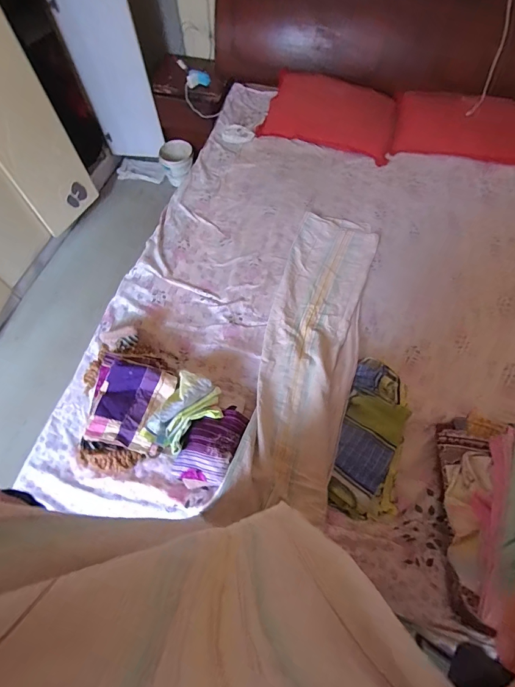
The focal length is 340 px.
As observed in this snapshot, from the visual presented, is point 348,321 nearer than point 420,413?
No

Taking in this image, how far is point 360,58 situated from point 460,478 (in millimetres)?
1847

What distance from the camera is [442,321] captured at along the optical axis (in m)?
1.128

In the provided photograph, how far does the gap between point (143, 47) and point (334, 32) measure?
940mm

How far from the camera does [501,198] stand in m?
1.349

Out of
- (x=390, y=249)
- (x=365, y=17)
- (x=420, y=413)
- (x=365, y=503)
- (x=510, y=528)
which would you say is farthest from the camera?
(x=365, y=17)

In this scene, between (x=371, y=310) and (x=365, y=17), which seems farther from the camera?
(x=365, y=17)

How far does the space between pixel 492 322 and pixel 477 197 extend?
1.942 feet

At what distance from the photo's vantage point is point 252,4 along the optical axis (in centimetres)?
165.1

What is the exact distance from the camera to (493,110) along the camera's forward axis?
1.452 meters

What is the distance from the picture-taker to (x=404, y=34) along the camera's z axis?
60.20 inches

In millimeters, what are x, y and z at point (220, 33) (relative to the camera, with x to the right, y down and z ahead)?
(-187, -1573, 1724)

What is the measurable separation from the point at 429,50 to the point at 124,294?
66.84 inches

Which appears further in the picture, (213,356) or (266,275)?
(266,275)

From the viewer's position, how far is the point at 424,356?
1.081 meters

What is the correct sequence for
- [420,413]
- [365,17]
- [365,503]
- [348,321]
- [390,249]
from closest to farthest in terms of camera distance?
[365,503]
[420,413]
[348,321]
[390,249]
[365,17]

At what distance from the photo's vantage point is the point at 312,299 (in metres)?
1.189

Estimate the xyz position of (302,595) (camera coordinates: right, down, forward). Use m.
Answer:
(0.037, 0.207, 0.279)

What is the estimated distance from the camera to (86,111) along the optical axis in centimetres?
197.6

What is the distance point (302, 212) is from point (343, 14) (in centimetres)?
108.2

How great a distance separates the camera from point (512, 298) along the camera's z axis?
1.148 metres

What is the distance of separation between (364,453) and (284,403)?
0.254 metres

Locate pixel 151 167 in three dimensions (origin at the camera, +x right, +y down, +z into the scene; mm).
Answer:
(-676, -1124, 2170)
